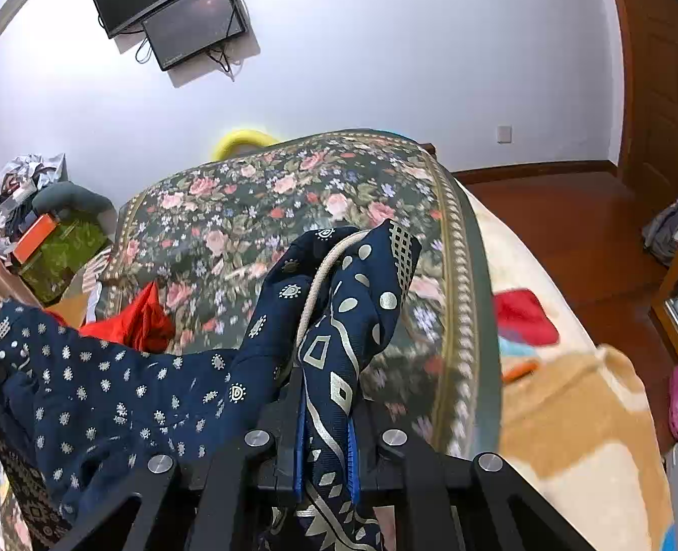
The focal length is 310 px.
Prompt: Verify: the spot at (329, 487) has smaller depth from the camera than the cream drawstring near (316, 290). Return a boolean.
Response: true

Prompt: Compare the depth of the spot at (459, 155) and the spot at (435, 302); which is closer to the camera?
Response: the spot at (435, 302)

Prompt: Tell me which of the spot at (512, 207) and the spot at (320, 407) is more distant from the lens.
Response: the spot at (512, 207)

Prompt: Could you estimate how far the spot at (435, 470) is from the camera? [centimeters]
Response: roughly 6 cm

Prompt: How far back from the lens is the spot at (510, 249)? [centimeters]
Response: roughly 42 cm

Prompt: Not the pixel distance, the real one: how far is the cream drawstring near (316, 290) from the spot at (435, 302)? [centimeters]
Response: roughly 25 cm

